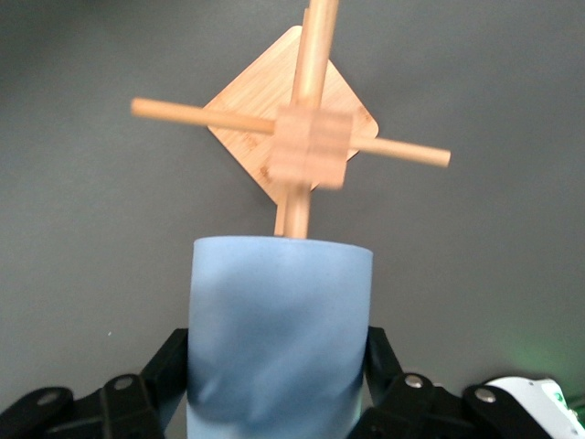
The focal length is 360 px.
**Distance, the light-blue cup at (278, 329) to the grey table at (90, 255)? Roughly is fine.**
approx. 458 mm

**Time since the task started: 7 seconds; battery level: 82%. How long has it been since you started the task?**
It has been 7 seconds since I started the task.

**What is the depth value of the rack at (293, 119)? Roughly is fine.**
approx. 112 mm

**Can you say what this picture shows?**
It shows a light-blue cup held between black gripper fingers, close to a wooden rack with pegs, over a grey surface.

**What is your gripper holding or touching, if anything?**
My gripper is holding a light-blue cup between its black fingers.

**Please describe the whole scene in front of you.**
A light-blue cup is held between two black gripper fingers at the bottom of the view. Beyond it is a wooden rack with round pegs sticking out and a flat, square wooden base. The background is a plain grey surface, and a white object with a green glow is partly visible in the lower right corner.

